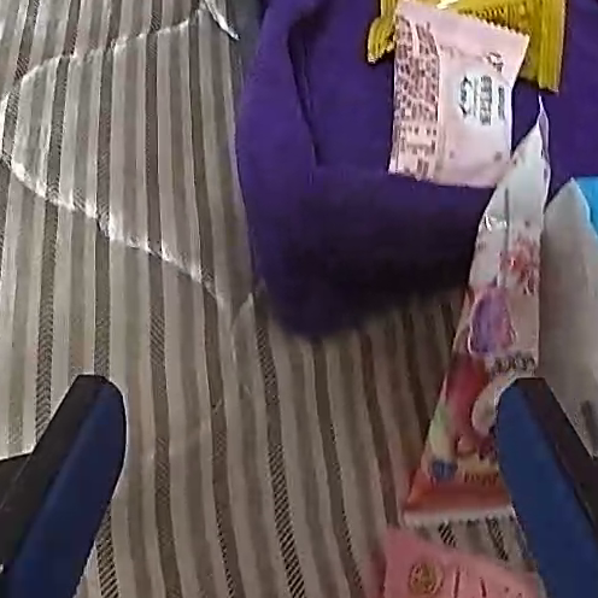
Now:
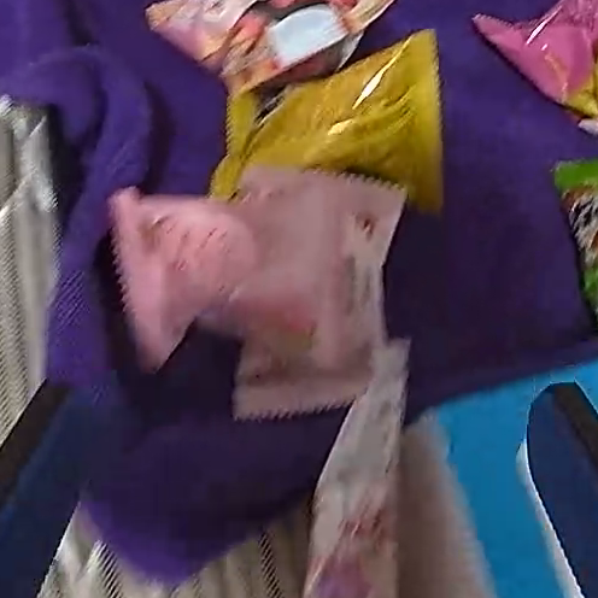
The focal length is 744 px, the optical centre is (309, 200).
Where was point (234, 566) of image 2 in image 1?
[376, 339]
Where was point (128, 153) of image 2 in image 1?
out of view
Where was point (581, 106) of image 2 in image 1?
out of view
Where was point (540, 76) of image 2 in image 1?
out of view
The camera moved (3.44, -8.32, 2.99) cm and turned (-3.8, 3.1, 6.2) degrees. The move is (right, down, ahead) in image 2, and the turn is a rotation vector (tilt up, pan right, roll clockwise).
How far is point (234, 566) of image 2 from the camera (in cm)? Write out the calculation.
Same point in image 1: (376, 339)
Lens distortion: too large to triangulate
Depth ≈ 19.8 cm
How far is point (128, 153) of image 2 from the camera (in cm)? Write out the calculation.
Same point in image 1: out of view, so can't triangulate
Depth ≈ 23.5 cm
